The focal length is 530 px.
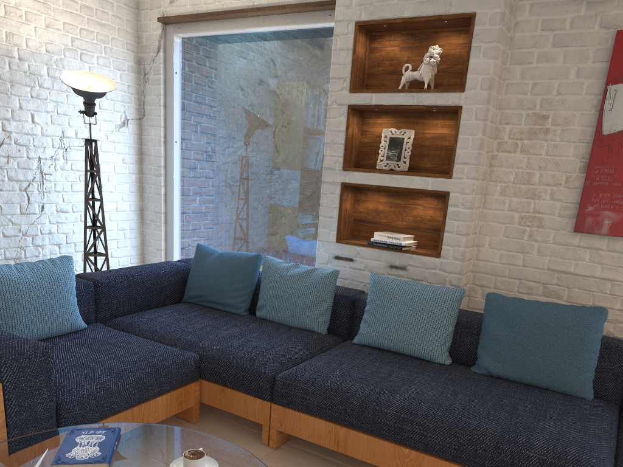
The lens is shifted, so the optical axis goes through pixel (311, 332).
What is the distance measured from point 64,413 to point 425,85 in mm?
2457

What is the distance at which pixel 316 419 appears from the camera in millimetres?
2422

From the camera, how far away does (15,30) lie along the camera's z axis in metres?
3.30

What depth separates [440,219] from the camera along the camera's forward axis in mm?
3169

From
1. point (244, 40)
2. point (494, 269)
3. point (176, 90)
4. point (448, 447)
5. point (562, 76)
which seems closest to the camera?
point (448, 447)

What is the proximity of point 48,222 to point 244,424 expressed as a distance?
7.13 ft

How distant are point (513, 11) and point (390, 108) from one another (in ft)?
2.50

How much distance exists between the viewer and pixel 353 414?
229 centimetres

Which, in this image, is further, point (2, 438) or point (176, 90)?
point (176, 90)

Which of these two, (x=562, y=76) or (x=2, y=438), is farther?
(x=562, y=76)

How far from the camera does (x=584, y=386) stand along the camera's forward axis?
2372 mm

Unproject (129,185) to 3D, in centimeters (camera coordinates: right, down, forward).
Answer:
(-147, -118, 428)

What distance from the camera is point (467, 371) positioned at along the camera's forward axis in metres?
2.62

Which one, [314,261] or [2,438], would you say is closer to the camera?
[2,438]

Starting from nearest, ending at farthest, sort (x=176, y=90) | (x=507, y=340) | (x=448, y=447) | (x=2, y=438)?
(x=2, y=438) → (x=448, y=447) → (x=507, y=340) → (x=176, y=90)

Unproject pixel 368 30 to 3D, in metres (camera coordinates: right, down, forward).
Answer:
(0.33, -1.77, 3.11)

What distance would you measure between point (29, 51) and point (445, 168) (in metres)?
2.74

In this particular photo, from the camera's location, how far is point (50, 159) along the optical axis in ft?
12.0

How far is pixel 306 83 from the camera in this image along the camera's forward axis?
11.6ft

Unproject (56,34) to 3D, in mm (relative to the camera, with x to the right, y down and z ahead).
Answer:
(-1693, -1974, 3518)

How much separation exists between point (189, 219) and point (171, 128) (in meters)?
0.70

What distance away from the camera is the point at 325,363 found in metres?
2.59

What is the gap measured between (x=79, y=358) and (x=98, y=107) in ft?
7.76
